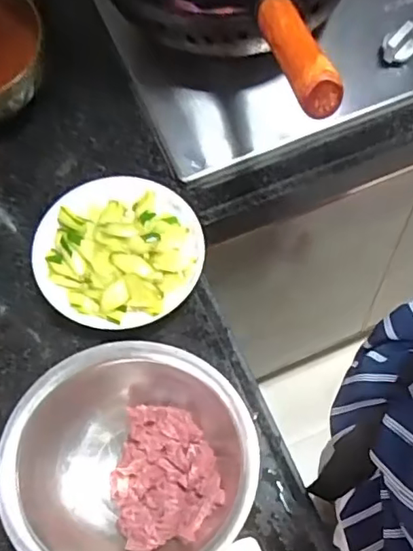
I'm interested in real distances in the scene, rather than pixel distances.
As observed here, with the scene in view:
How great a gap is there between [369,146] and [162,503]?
484mm

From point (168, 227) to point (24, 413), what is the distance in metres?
0.257

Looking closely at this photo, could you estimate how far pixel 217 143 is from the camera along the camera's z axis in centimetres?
71.0

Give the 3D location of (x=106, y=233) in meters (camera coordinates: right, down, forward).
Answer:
(-0.102, -0.033, 0.635)

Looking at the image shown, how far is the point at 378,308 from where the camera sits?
4.079ft

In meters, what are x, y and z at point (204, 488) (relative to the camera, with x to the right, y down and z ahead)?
(-0.004, 0.203, 0.482)

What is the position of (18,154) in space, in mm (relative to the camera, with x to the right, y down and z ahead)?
(-216, -125, 743)

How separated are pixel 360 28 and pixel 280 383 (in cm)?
77.5

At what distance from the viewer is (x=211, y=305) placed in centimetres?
61.2

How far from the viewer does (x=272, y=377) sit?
4.284ft

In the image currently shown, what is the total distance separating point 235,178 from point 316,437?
2.518ft

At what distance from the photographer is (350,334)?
129.9 cm

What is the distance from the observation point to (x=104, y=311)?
602 mm

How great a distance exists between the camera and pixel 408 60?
28.31 inches

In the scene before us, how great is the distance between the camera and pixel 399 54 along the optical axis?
29.10 inches

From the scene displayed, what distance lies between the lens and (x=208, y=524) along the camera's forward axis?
0.473m
